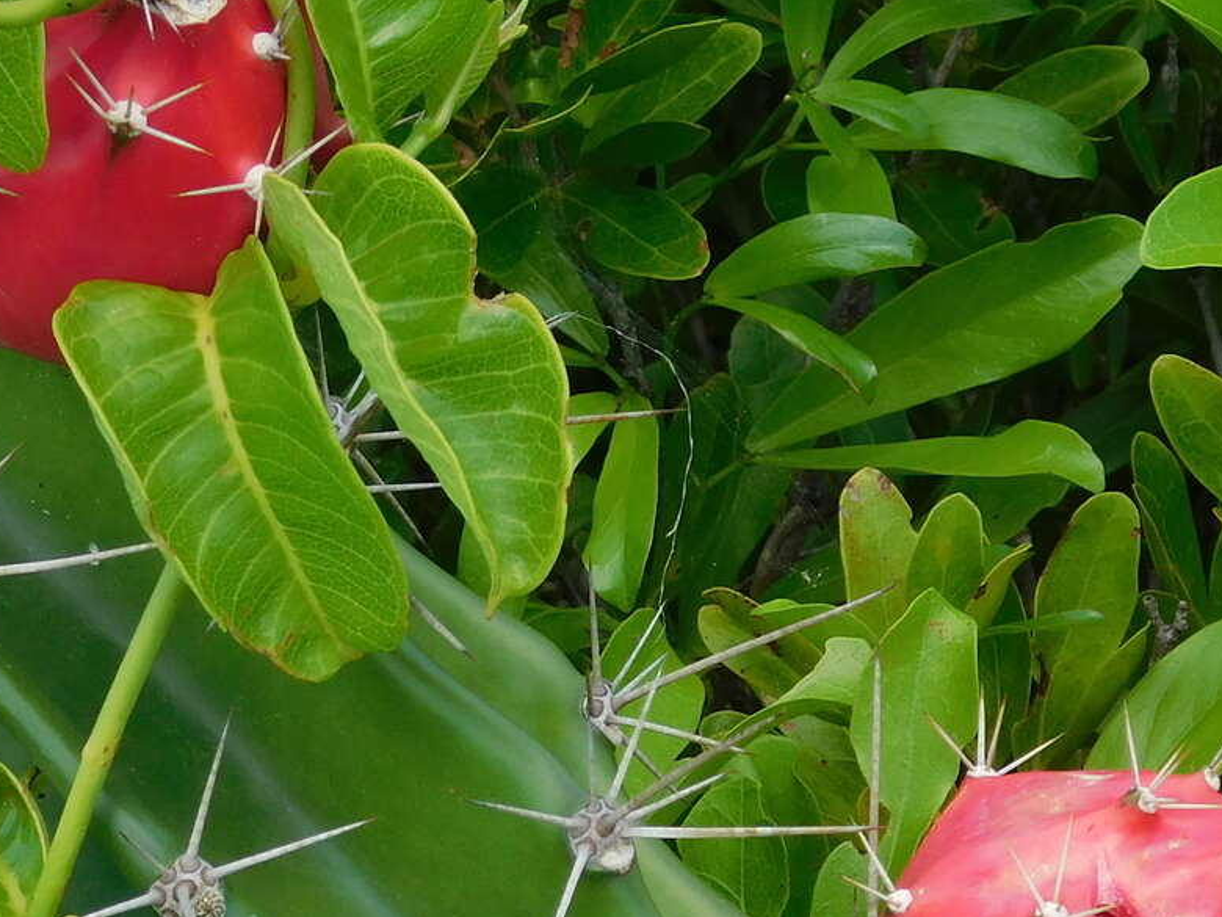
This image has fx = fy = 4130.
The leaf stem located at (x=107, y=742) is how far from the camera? It's roughly 38.0 centimetres from the lens.
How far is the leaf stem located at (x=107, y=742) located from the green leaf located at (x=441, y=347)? They're about 5.0 centimetres apart.
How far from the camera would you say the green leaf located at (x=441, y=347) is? Depth: 36.0 centimetres.
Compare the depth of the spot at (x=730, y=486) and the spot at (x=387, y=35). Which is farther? It would be the spot at (x=730, y=486).
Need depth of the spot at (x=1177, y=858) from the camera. It's about 38.9 centimetres away.
